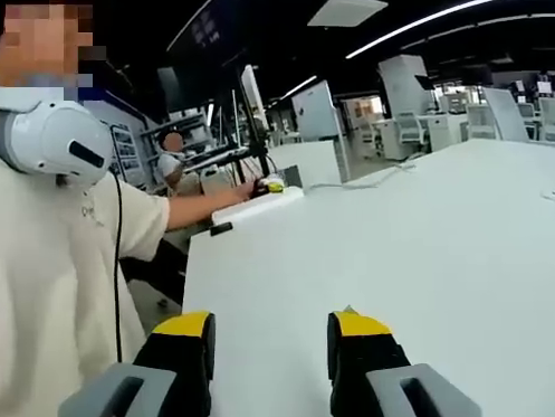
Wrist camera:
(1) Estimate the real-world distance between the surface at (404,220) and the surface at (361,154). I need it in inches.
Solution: 204.2in.
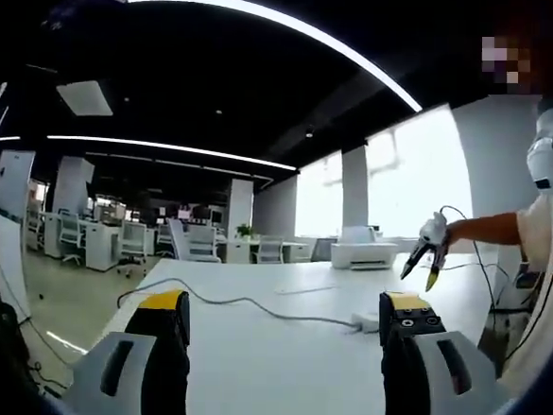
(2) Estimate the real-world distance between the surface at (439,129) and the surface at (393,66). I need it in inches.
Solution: 42.6in.
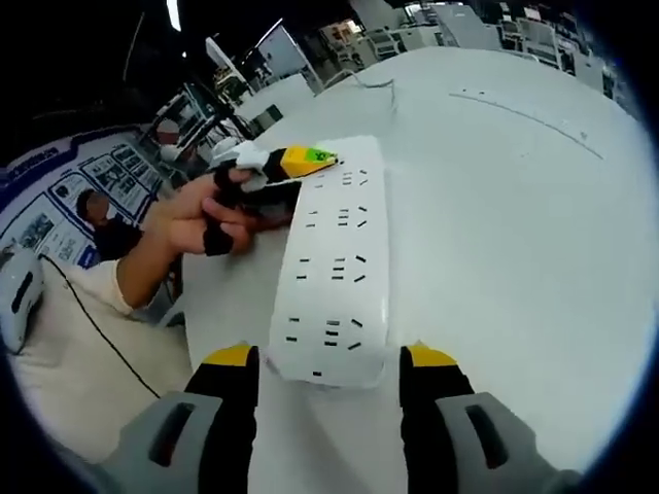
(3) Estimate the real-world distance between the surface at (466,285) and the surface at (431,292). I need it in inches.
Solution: 1.1in.
